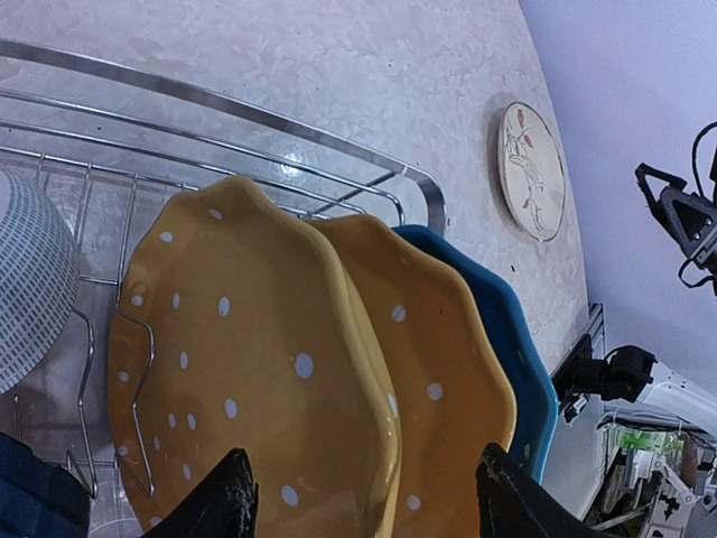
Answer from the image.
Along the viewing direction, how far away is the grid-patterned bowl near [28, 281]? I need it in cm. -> 10.2
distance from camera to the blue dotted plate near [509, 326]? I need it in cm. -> 15.4
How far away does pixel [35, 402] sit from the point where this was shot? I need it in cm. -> 17.3
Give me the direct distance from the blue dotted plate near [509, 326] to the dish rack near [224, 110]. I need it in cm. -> 15.0
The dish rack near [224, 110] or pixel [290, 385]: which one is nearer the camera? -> pixel [290, 385]
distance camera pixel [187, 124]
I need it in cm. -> 24.1
